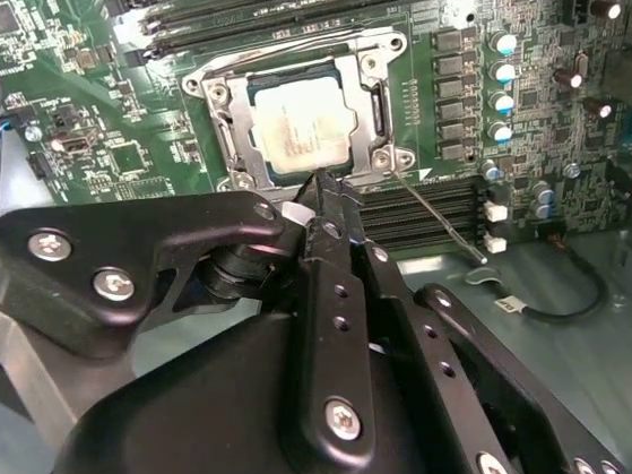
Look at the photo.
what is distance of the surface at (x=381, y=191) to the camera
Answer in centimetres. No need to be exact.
24

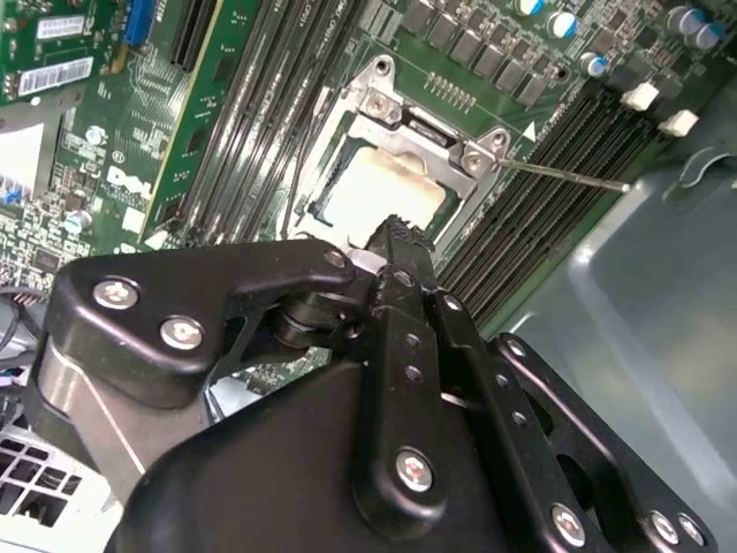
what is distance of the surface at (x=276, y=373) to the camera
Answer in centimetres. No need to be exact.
27

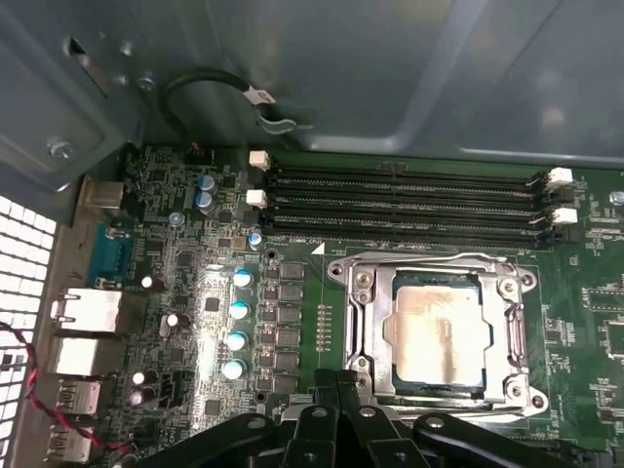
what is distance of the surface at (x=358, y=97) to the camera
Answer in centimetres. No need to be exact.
17

